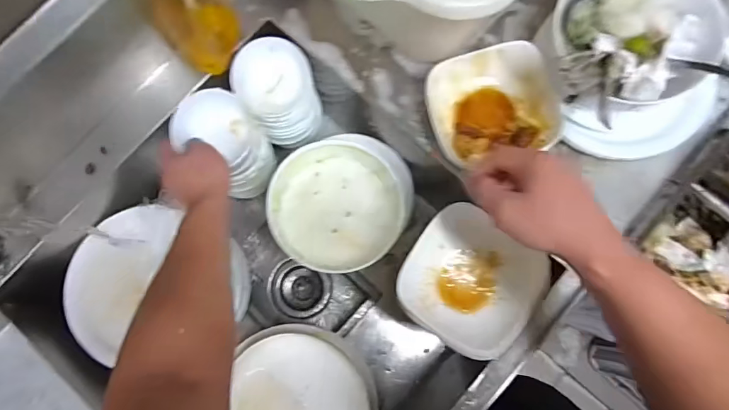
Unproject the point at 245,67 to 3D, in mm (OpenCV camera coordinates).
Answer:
(-170, -194, 640)

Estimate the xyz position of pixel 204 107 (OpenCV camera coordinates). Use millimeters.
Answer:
(-218, -131, 600)

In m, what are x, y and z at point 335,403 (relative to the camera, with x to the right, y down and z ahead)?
(-0.045, 0.305, 0.662)

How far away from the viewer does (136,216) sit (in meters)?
0.636

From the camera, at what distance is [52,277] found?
2.006ft

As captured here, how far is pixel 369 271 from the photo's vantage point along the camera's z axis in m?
0.762

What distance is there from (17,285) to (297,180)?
1.352 feet

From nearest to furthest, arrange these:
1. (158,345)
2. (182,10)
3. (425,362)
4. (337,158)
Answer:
(158,345) < (182,10) < (337,158) < (425,362)

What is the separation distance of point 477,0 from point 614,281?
294 millimetres

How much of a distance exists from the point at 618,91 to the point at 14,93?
703 millimetres

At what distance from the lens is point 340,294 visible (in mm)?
845

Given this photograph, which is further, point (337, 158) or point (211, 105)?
point (337, 158)

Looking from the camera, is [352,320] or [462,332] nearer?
[462,332]

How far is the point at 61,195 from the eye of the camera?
602 millimetres

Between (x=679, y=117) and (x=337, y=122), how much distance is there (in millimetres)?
508

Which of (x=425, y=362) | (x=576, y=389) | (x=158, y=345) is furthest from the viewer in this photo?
(x=576, y=389)

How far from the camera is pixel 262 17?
2.128ft

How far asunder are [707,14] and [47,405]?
1.007 meters

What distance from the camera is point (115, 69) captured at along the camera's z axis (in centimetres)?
57.3

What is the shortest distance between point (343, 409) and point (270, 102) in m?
0.478

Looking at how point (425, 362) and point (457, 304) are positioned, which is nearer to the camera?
point (457, 304)

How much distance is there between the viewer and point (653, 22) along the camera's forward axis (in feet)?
1.842

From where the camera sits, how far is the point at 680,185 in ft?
1.957
